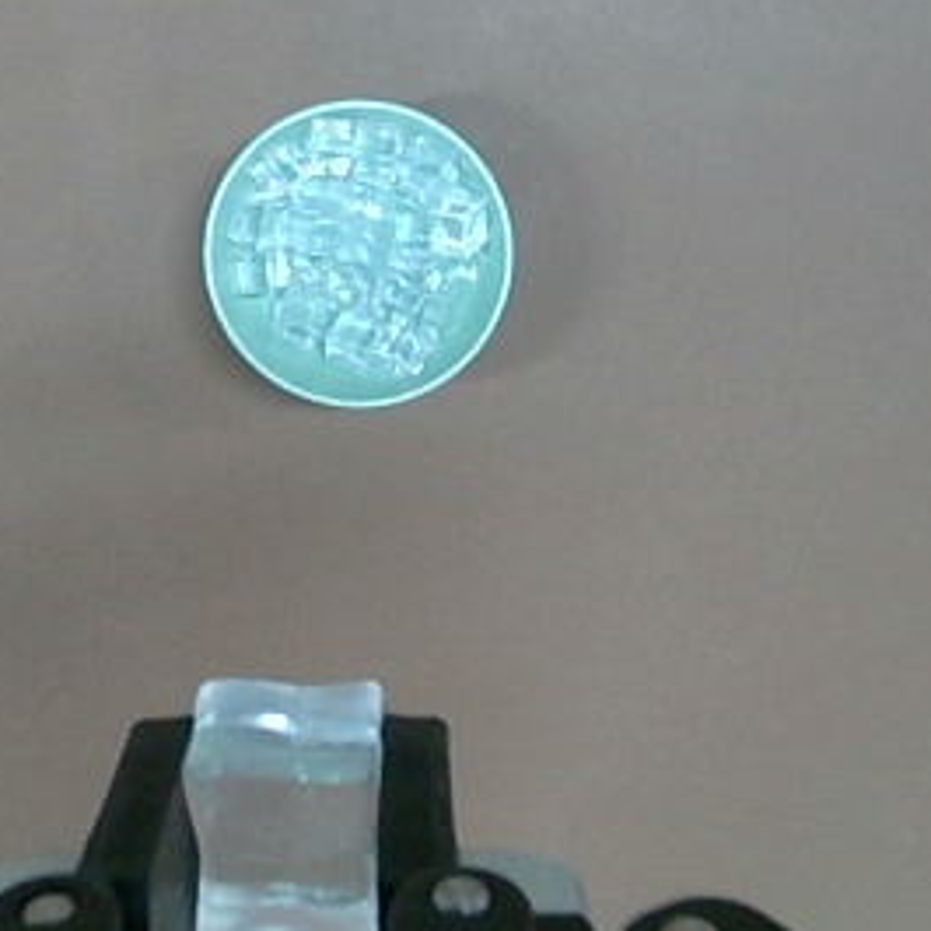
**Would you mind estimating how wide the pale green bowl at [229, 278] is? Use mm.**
135 millimeters

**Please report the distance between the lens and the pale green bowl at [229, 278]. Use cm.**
59.6 centimeters

